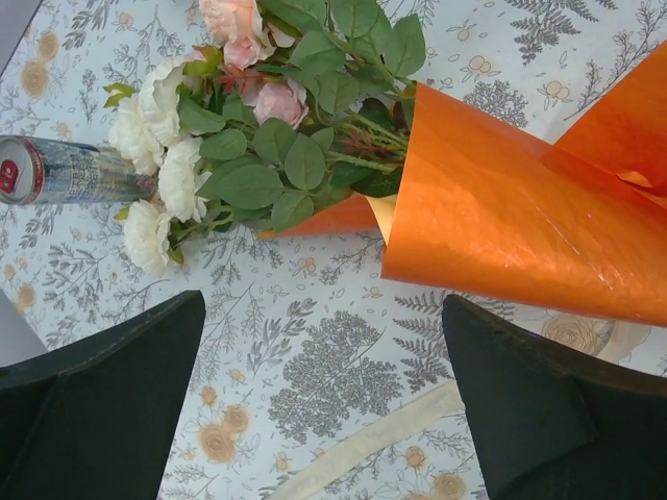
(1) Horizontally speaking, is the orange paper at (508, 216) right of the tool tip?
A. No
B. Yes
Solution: B
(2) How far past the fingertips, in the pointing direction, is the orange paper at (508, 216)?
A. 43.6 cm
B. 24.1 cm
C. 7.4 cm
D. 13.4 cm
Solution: C
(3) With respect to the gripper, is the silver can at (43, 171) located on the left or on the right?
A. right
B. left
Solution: B
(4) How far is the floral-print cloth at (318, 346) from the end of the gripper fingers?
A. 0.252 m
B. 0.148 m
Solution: A
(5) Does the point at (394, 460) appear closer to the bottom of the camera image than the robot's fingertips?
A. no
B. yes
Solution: B
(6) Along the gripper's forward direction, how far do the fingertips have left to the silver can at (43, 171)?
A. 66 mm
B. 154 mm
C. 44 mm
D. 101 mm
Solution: B
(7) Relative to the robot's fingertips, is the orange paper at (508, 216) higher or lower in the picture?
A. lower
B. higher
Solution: B
